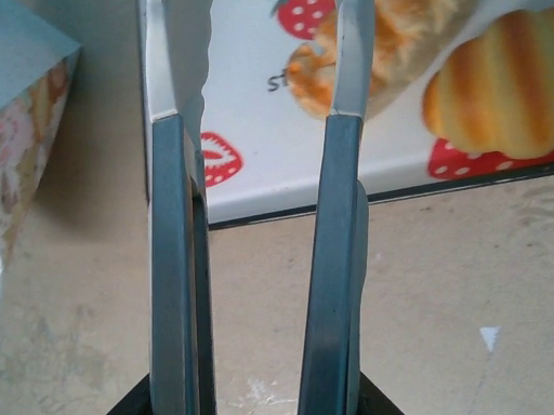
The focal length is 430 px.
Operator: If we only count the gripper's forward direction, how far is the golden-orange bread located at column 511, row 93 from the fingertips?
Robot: about 129 mm
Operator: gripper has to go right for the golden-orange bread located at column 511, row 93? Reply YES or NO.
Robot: YES
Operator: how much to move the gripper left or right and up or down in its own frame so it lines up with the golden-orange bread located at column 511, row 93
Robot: 114 mm right, then 46 mm up
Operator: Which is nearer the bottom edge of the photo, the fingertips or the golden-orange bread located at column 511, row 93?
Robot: the fingertips
